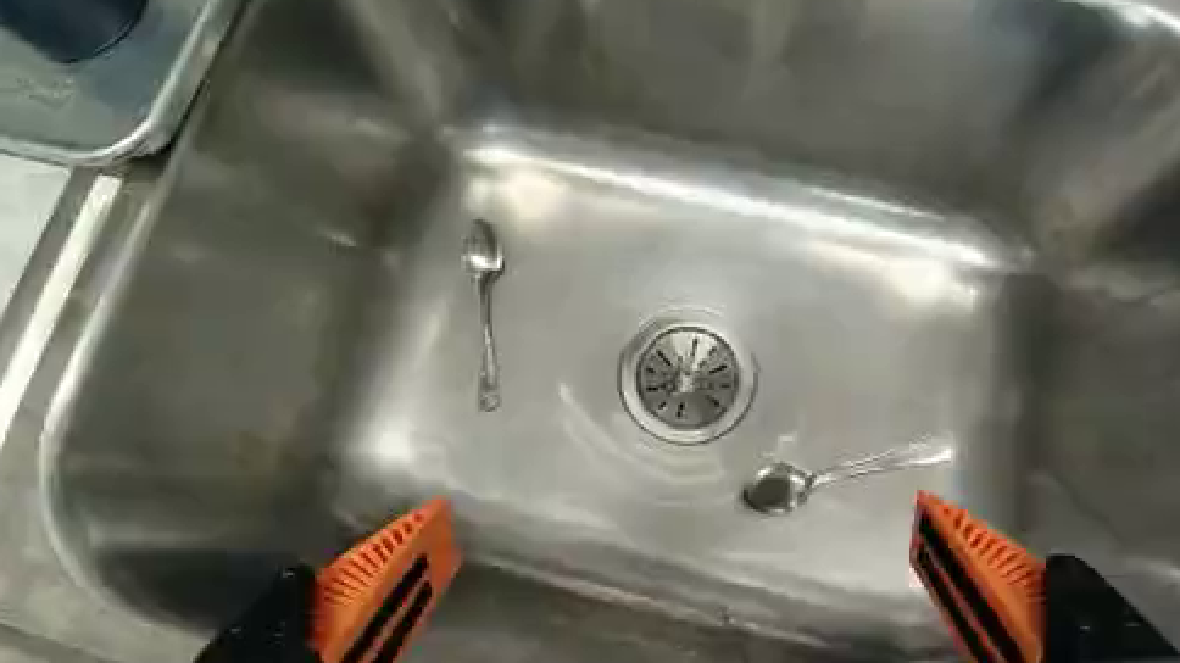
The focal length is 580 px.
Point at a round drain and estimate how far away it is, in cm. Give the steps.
Pixel: (686, 379)
Endpoints: (634, 339), (735, 423)
Size in the image = sqrt((735 - 634)^2 + (423 - 339)^2) = 131 px
Physical size: about 10.9 cm
Depth = focal length * physical size / size in the image = 580 * 10.9 / 131 = 48.3 cm
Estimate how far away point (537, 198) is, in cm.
50.5
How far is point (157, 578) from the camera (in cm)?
27.2
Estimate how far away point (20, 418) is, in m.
0.26
